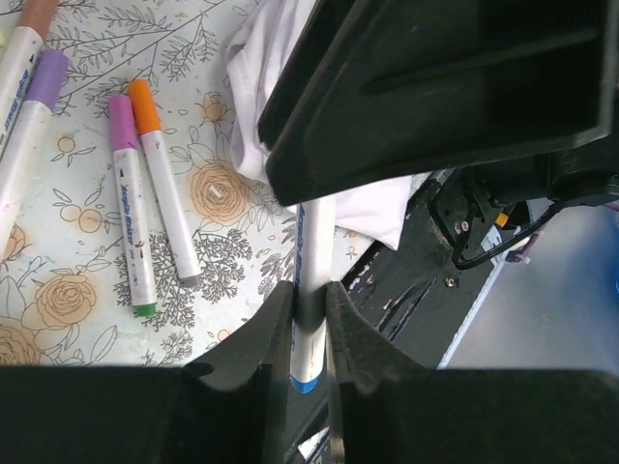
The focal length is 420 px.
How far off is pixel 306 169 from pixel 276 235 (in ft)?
0.611

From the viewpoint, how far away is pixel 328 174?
0.107m

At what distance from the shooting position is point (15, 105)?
0.672 ft

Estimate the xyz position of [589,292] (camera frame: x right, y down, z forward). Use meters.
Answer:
(0.383, 0.083, 0.557)

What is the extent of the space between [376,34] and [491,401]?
82mm

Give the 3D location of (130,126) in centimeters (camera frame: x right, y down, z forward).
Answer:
(-9.9, -5.9, 23.2)

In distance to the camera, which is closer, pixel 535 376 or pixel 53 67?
pixel 535 376

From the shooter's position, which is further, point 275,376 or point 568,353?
point 568,353

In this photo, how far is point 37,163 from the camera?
0.214m

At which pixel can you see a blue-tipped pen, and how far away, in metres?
[312, 243], 0.134 metres

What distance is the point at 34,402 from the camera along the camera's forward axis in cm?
3.3

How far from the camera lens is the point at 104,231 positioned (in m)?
0.229

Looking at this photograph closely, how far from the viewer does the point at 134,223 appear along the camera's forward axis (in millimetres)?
228

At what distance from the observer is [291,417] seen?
0.282m

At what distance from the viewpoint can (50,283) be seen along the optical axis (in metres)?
0.212

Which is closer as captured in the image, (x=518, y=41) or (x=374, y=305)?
(x=518, y=41)

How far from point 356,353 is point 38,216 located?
0.198m

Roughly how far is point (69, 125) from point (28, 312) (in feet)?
0.327
